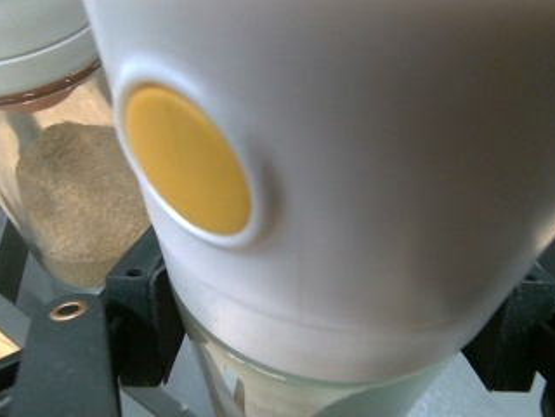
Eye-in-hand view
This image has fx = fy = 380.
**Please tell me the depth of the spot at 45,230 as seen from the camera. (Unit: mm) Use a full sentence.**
The spot at 45,230 is at a depth of 153 mm.

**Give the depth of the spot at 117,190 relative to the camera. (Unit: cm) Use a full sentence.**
The camera is separated from the spot at 117,190 by 16 cm.

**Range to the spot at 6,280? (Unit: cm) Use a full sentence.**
In camera coordinates, the spot at 6,280 has a depth of 18 cm.

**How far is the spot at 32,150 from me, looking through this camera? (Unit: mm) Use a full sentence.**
The spot at 32,150 appears at a camera distance of 132 mm.

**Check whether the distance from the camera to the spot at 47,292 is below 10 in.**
Yes.

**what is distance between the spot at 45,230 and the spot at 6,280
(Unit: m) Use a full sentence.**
Taking depth into account, the spot at 45,230 and the spot at 6,280 are 0.05 m apart.

